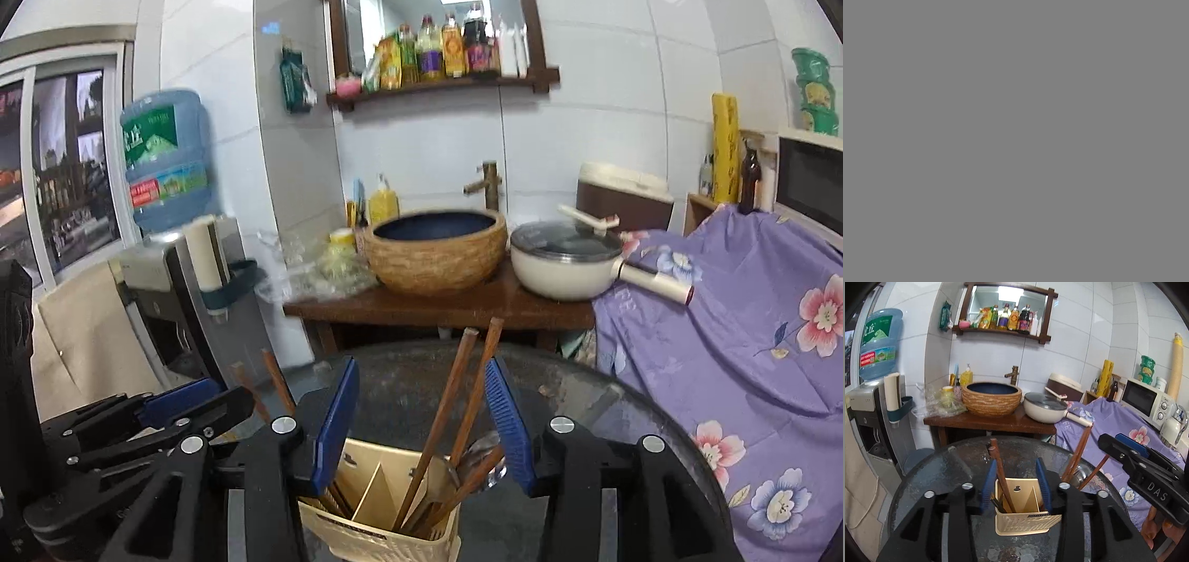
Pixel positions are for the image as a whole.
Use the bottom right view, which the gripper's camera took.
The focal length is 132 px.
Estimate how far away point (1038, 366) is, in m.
1.009
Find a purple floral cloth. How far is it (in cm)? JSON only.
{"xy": [1114, 433], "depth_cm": 72.3}
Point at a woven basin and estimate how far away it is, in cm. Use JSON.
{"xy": [992, 399], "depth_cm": 66.1}
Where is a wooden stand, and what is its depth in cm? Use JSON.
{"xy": [991, 422], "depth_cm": 70.8}
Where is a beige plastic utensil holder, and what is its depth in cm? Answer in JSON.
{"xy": [1027, 519], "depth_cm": 17.6}
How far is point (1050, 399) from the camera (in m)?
0.822
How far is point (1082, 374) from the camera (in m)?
1.075
